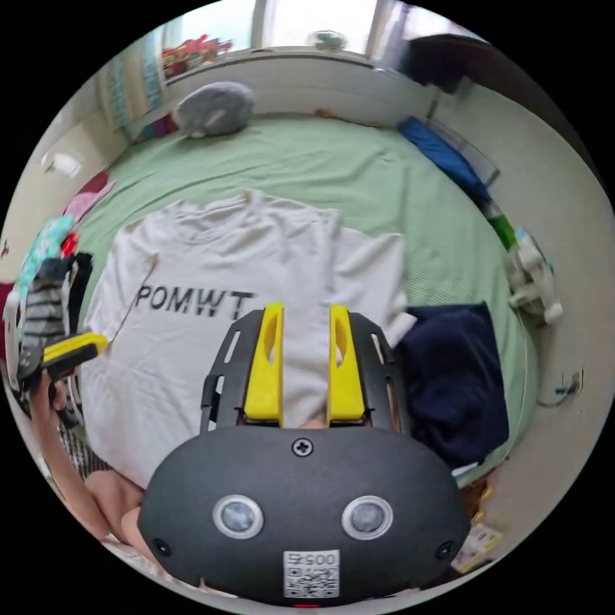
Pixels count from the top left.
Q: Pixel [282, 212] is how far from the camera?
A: 290 mm
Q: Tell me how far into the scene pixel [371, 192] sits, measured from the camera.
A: 339 mm
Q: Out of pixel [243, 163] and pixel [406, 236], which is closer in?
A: pixel [406, 236]
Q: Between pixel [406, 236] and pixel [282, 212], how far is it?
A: 238 mm
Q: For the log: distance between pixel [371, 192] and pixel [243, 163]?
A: 364 mm
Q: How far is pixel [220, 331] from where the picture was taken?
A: 214 mm
